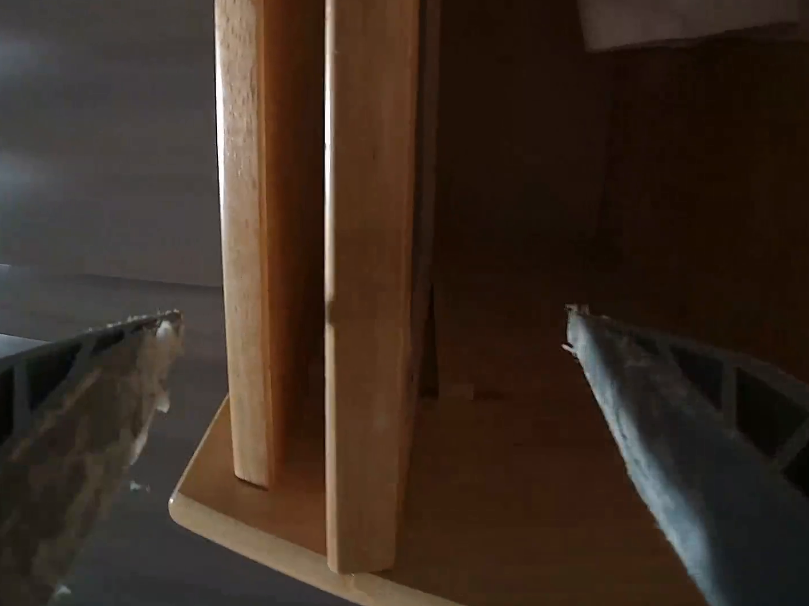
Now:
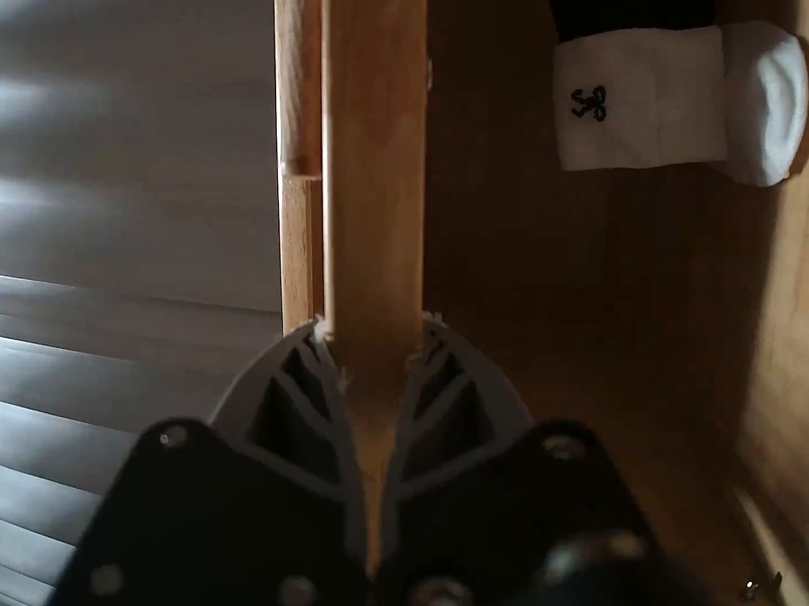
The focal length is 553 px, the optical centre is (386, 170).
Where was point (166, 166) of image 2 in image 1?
[104, 130]
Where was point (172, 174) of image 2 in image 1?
[110, 140]
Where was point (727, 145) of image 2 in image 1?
[799, 1]
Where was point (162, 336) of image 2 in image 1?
[101, 318]
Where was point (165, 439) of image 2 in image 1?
on the gripper
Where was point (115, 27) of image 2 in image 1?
out of view
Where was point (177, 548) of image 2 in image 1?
on the gripper
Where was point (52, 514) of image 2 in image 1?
out of view
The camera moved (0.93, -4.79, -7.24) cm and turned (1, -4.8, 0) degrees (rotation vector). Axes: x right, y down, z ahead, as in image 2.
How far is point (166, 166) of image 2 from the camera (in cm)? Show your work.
In image 1: (104, 130)
Lens distortion: too large to triangulate
Depth by eye ≈ 114.3 cm
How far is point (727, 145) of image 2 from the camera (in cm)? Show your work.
In image 1: (799, 1)
Lens distortion: too large to triangulate
Depth by eye ≈ 25.1 cm
